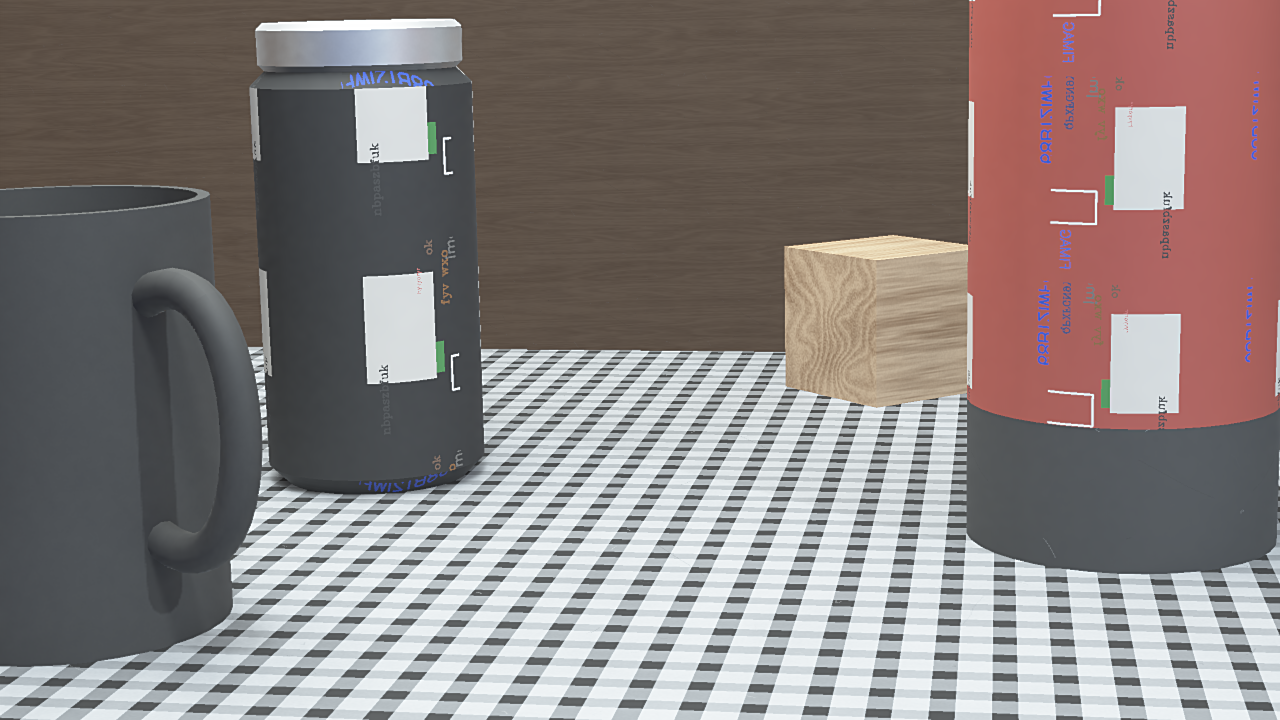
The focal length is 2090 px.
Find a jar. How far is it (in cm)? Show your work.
Location: (367, 254)
Endpoints: (358, 20), (374, 493)
Span in the image = sqrt((374 - 358)^2 + (493 - 20)^2) = 473 px
True span ≈ 14.9 cm
Distance = focal length * true span / span in the image = 2090 * 14.9 / 473 = 65.8 cm
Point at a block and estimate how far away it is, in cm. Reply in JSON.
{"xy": [877, 319], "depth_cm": 78.9}
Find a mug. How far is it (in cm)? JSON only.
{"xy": [118, 424], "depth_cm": 50.4}
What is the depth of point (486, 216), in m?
3.672
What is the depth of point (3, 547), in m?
0.501
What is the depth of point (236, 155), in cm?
366.0
